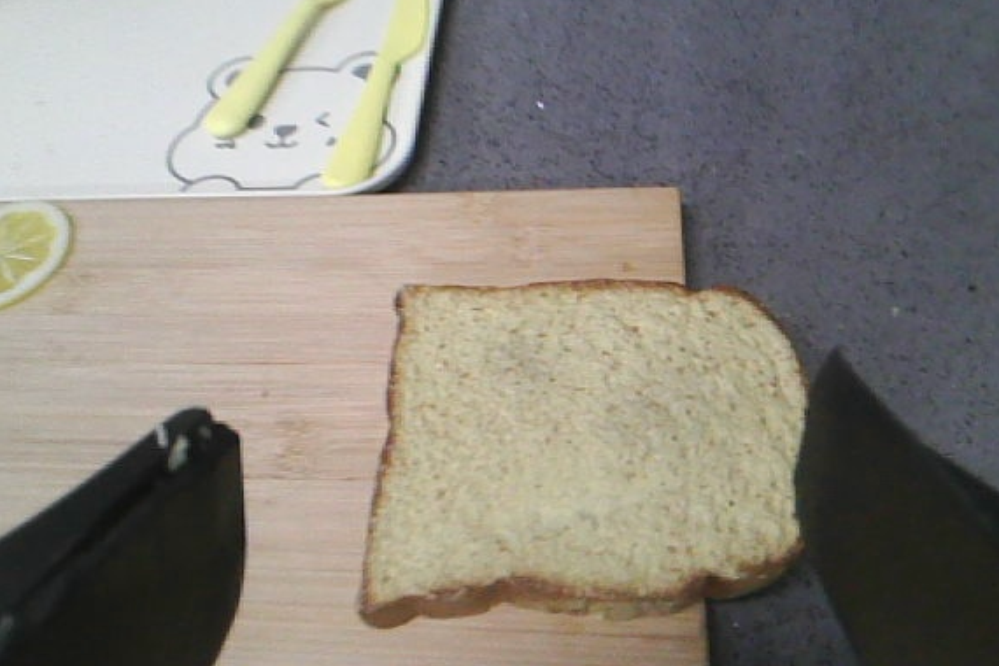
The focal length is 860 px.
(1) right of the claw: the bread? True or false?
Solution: true
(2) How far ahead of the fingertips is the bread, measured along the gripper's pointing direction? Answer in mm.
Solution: 140
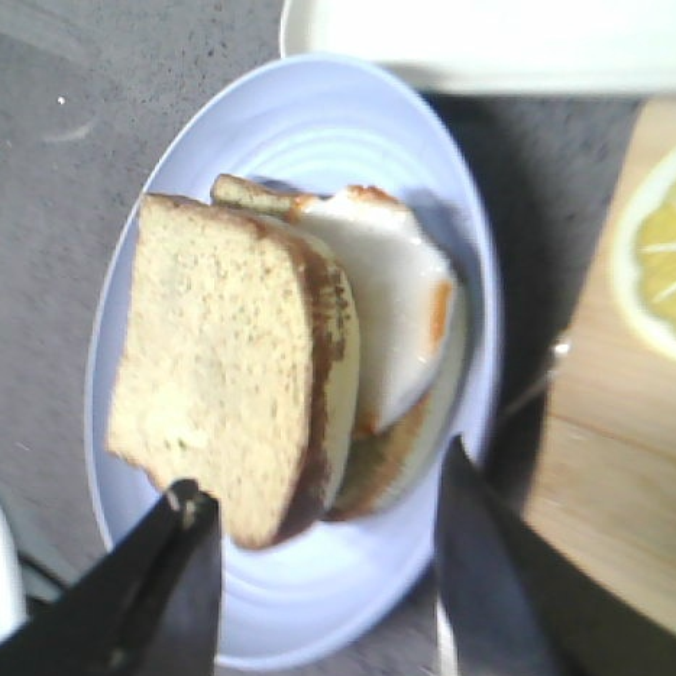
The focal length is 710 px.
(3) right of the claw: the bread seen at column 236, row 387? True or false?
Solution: false
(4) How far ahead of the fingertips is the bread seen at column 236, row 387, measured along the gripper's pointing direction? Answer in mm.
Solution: 97
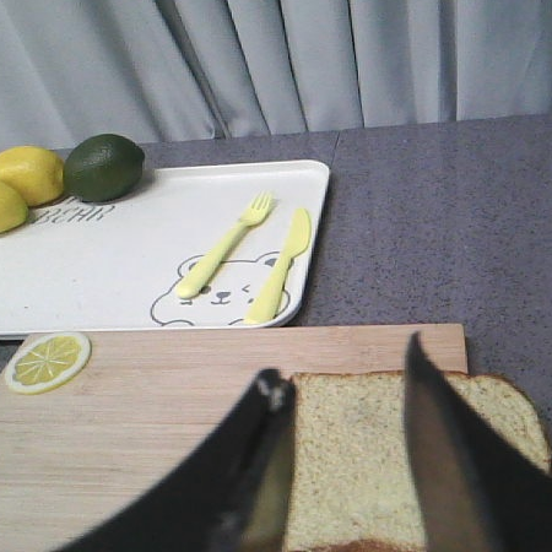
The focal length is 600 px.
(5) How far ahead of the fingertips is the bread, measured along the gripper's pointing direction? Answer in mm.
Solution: 138
